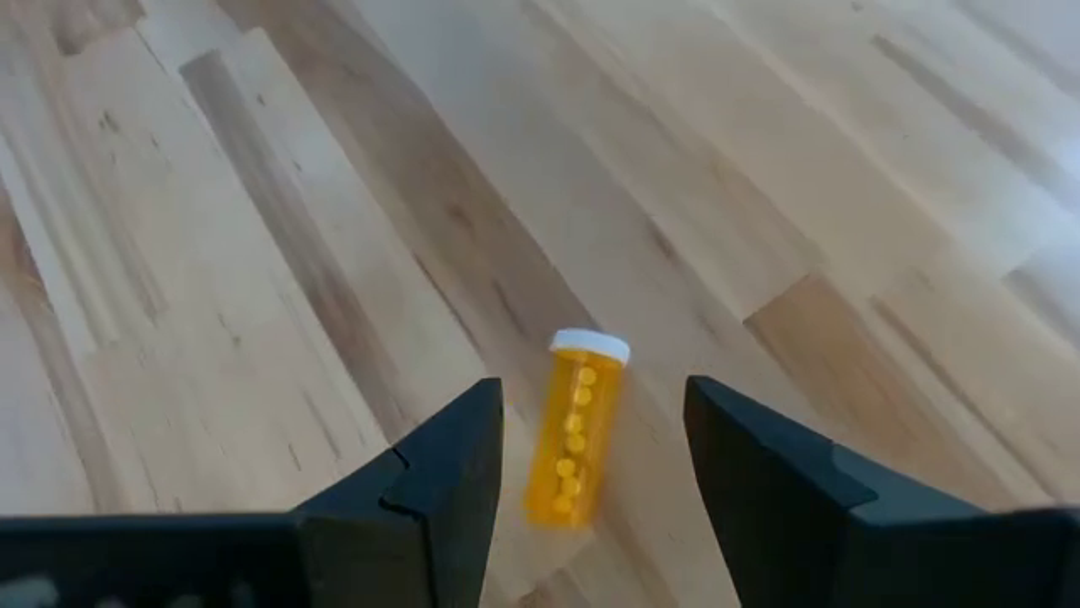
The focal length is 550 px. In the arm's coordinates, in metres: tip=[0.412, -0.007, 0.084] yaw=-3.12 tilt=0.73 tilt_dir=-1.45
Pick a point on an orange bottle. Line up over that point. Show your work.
Orange bottle: at (576, 428)
Spot straight below the gripper: (603, 446)
Offset right in the image ≈ -0.009 m
Offset up in the image ≈ 0.006 m
Image right, in the arm's axes = (cos(yaw), sin(yaw)) = (cos(-3.12), sin(-3.12)) = (-1.000, -0.022)
Image up, in the arm's axes = (-sin(yaw), cos(yaw)) = (0.022, -1.000)
Move = offset right * image right + offset up * image up = -0.009 * (-1.000, -0.022) + 0.006 * (0.022, -1.000) = (0.009, -0.006) m
Target = tip + move = (0.412, -0.007) + (0.009, -0.006) = (0.421, -0.013) m
Length of the move = sqrt(0.009^2 + (-0.006)^2) = 0.011 m
Lined up already (within 0.02 m)? 0.011 < 0.02, so yes
